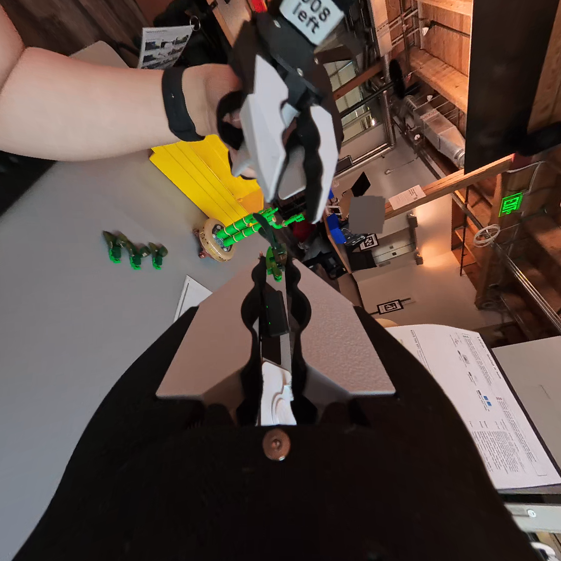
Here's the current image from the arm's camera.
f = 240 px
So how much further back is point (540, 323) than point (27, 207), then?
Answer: ~443.9 centimetres
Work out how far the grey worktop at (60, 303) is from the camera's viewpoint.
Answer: ~28.2 centimetres
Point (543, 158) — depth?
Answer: ~289.7 centimetres
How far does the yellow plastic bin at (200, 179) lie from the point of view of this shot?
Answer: ~52.1 centimetres
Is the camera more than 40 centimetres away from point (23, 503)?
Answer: No
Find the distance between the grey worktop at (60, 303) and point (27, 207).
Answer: ~12.3 centimetres
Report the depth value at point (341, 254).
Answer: ~264.5 centimetres
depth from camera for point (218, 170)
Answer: ~70.9 centimetres
